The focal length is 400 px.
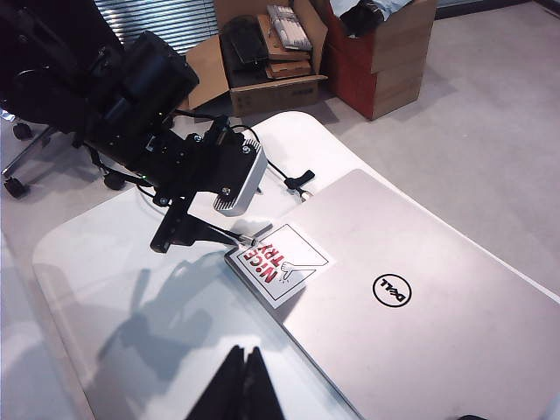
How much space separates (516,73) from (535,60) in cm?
18.0

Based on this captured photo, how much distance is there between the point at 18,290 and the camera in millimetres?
481

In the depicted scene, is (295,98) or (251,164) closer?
(251,164)

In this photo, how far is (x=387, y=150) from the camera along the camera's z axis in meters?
1.642

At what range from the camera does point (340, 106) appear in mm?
1878

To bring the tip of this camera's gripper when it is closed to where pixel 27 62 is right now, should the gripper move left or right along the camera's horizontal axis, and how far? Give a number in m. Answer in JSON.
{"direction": "left", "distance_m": 0.186}

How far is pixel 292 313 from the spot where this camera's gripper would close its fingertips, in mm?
329

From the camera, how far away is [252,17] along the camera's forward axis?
2.081 metres

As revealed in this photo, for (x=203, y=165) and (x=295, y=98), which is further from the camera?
(x=295, y=98)

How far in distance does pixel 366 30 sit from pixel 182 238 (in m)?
1.321

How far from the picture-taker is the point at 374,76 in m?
1.636

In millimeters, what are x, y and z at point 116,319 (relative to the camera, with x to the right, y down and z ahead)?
(-187, 123, 443)

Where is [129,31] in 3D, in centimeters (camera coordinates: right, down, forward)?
(-78.3, -89.1, 200.7)

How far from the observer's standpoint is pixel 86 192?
61.01 inches

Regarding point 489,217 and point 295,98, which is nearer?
point 489,217

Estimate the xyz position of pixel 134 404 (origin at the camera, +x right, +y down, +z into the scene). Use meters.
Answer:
(-0.145, 0.188, 0.384)

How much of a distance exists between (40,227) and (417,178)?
4.607 feet

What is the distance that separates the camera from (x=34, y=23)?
322 millimetres

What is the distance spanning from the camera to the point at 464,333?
1.281 ft

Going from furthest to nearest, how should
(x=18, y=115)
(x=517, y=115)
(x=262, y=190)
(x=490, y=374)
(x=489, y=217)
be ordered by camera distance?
(x=517, y=115) > (x=489, y=217) > (x=262, y=190) > (x=490, y=374) > (x=18, y=115)

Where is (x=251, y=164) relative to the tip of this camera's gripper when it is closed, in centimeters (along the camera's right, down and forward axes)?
(-2.2, -7.7, 26.5)

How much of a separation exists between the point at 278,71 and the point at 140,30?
80.6cm

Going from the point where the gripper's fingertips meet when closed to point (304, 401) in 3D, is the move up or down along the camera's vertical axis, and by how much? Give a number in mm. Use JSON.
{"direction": "down", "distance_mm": 144}

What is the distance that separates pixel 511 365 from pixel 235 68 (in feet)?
5.753

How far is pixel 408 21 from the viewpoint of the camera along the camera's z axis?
1.521 meters

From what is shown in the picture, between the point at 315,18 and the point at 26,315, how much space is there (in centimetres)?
171.4

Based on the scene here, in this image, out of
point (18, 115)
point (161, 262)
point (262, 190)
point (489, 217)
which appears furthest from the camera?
point (489, 217)
